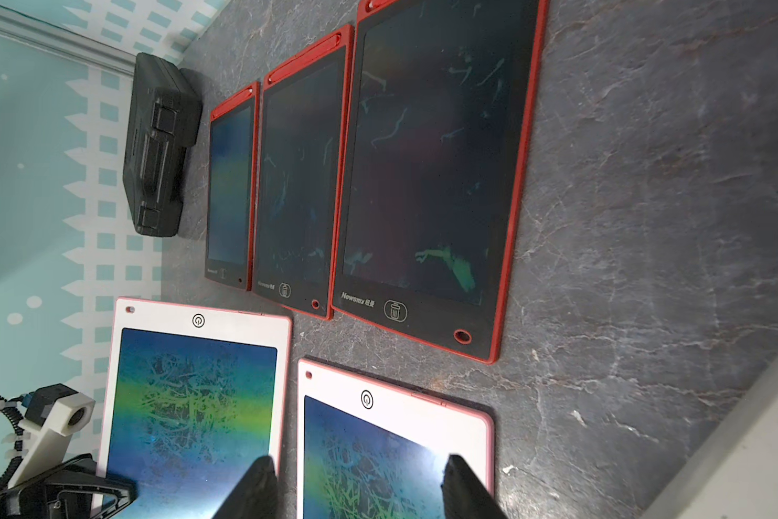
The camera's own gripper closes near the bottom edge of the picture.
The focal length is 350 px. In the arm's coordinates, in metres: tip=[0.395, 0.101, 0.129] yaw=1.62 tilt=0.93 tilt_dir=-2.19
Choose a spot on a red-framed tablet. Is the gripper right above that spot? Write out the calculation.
Red-framed tablet: at (304, 99)
Where the gripper would land: (535, 404)
Gap right in the image: about -0.196 m
Gap up in the image: about 0.222 m
Image right, in the arm's axes = (cos(yaw), sin(yaw)) = (cos(1.62), sin(1.62)) = (-0.049, 0.999)
Image up, in the arm's axes = (-sin(yaw), cos(yaw)) = (-0.999, -0.049)
Move = gap right * image right + gap up * image up = -0.196 * (-0.049, 0.999) + 0.222 * (-0.999, -0.049) = (-0.212, -0.207) m
Target = tip + move = (0.395, 0.101) + (-0.212, -0.207) = (0.183, -0.106) m
Length of the move = sqrt((-0.212)^2 + (-0.207)^2) = 0.296 m
Lined up (within 0.02 m)? 0.296 >= 0.02, so no
